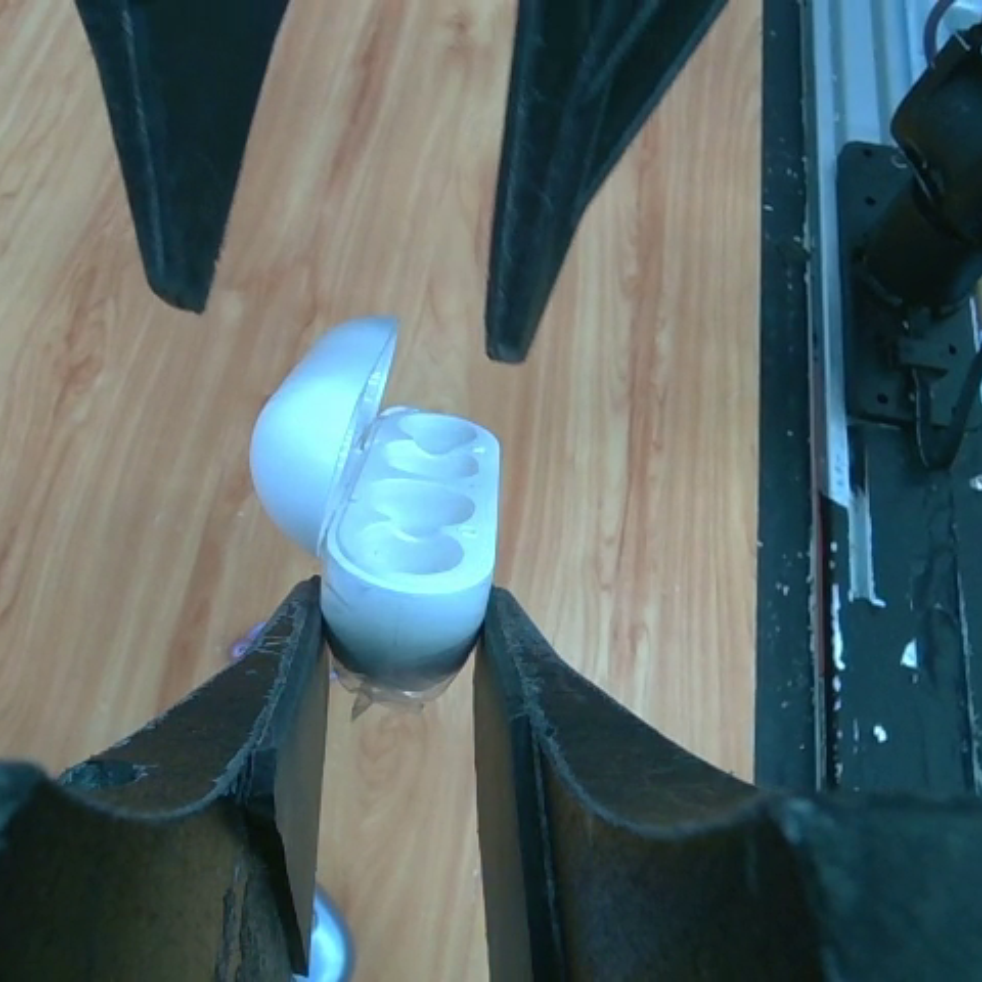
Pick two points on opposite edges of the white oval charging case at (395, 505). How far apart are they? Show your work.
Physical size ≈ 5.1 cm
Edge pixels: (315, 342), (468, 652)
Size in the image = √((468 - 315)² + (652 - 342)²) = 346 px
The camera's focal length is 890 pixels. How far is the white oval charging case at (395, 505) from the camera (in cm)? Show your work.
Distance from the camera = focal length × physical size / size in the image = 890 × 5.1 / 346 = 13.1 cm
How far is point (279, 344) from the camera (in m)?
0.483
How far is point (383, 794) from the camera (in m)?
0.390
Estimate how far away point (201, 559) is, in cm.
43.1
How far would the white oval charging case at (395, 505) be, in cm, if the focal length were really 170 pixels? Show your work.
Distance from the camera = focal length × physical size / size in the image = 170 × 5.1 / 346 = 2.5 cm
